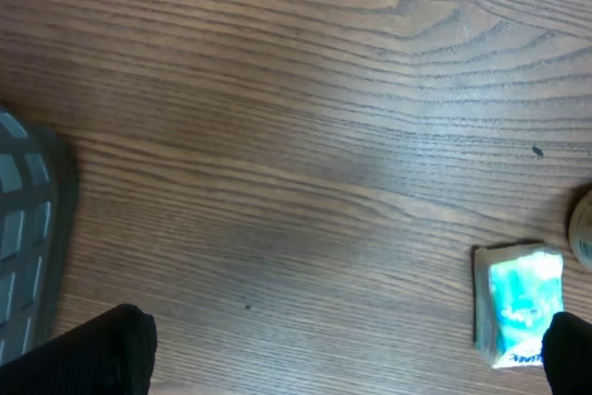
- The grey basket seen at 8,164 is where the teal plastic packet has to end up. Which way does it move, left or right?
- Left.
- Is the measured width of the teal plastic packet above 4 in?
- No.
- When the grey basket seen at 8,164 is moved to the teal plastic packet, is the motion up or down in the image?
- Down.
